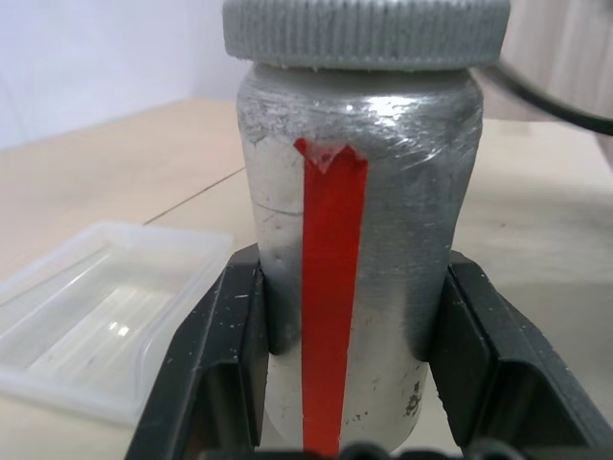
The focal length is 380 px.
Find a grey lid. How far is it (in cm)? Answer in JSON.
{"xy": [320, 34], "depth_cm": 5.4}
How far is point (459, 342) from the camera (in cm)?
7.1
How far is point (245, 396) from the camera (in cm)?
6.4
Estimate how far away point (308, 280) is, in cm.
6.8
